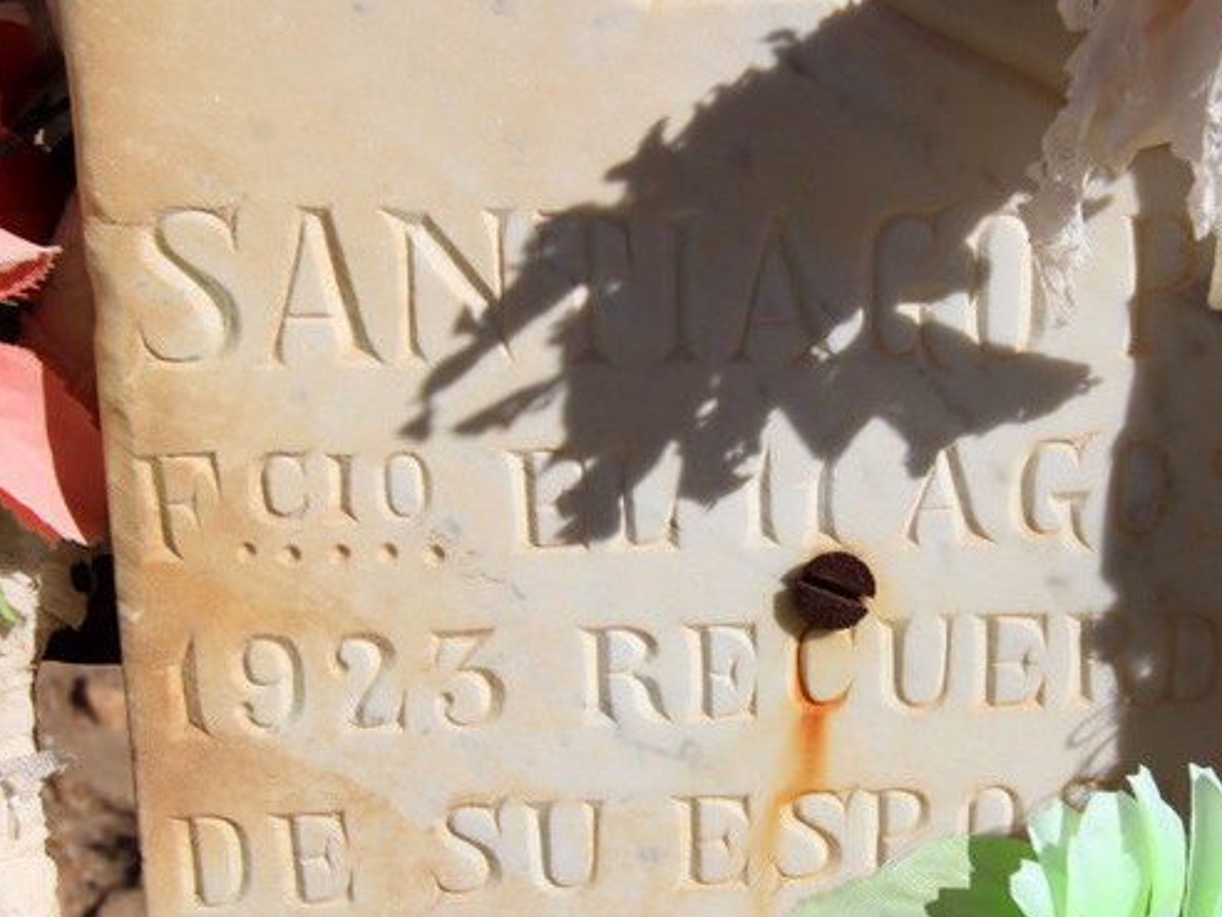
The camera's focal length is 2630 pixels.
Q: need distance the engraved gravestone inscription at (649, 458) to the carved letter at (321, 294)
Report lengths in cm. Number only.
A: 6.7
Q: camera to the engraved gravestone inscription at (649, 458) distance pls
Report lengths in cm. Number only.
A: 48.7
